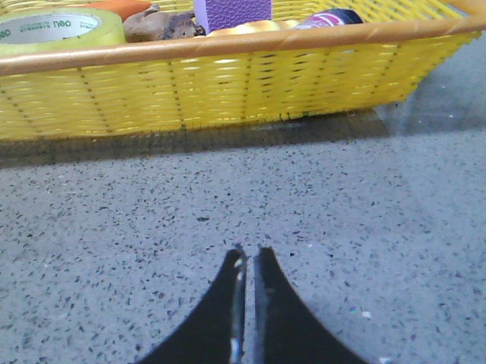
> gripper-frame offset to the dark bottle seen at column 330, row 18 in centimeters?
6.2 centimetres right, 8.1 centimetres up, 18.6 centimetres forward
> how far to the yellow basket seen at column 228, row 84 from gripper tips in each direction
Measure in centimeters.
0.9 centimetres left, 4.5 centimetres up, 11.7 centimetres forward
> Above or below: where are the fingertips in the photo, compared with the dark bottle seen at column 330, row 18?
below
